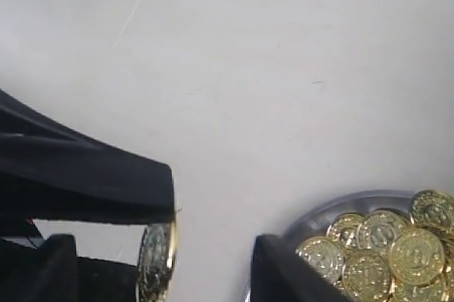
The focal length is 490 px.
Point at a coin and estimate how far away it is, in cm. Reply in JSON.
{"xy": [435, 210], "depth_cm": 30.6}
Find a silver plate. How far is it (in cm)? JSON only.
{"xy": [314, 223], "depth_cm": 37.6}
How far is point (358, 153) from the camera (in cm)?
38.5
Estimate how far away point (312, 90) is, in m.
0.45
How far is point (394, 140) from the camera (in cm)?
36.6
